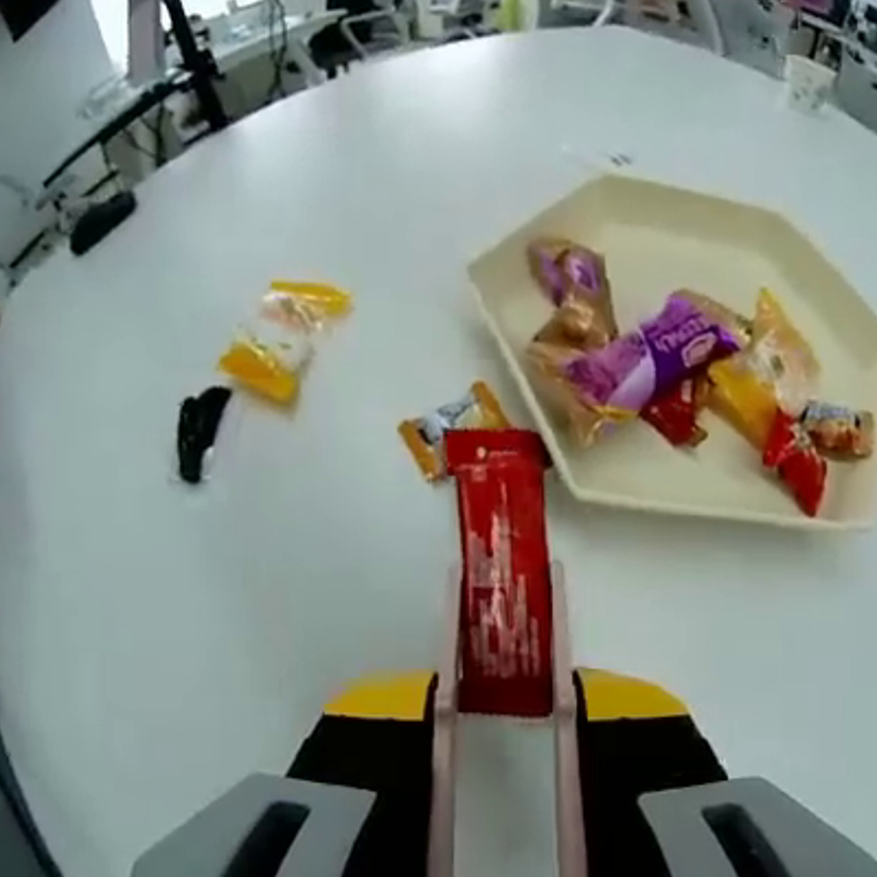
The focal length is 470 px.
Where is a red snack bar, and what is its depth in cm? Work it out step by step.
Position in the image: (496, 463)
Edge pixels: (463, 574), (548, 571)
Span in the image = √((548 − 463)² + (574 − 571)²) = 85 px
True span ≈ 2.5 cm
Distance from the camera = focal length × true span ÷ span in the image = 470 × 2.5 ÷ 85 = 13.8 cm
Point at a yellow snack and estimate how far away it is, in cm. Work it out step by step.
Position in the image: (479, 408)
Edge pixels: (412, 455), (499, 404)
Span in the image = √((499 − 412)² + (455 − 404)²) = 101 px
True span ≈ 4.0 cm
Distance from the camera = focal length × true span ÷ span in the image = 470 × 4.0 ÷ 101 = 18.6 cm
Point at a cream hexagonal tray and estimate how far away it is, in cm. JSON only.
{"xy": [667, 237], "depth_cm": 23.7}
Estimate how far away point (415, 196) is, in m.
0.275
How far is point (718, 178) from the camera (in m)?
0.288
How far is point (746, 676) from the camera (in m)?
0.141
